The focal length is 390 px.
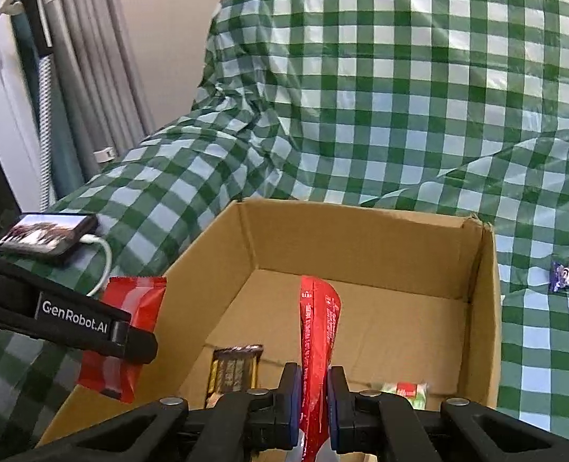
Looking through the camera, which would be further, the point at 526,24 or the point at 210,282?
the point at 526,24

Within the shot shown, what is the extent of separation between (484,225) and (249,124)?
1.430ft

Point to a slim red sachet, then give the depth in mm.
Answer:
[317,329], 134 mm

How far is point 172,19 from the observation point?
2.817 ft

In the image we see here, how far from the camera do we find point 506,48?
0.479m

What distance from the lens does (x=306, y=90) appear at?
63.1 cm

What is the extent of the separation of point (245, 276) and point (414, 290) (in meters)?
0.196

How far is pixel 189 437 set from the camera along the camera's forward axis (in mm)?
78

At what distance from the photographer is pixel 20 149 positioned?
3.014 feet

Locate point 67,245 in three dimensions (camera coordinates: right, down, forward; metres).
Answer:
(-0.220, 0.008, 0.358)

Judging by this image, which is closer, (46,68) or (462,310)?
(462,310)

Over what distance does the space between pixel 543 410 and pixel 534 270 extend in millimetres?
203

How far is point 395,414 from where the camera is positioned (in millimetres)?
80

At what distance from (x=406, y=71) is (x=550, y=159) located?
254 millimetres

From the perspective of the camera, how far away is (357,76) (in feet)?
1.953

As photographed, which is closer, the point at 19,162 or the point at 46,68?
the point at 46,68

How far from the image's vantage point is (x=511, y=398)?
0.987 ft

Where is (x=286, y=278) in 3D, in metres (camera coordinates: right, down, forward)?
(0.002, 0.055, 0.464)

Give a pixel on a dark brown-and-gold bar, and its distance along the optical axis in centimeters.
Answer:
(235,372), 33.7 centimeters
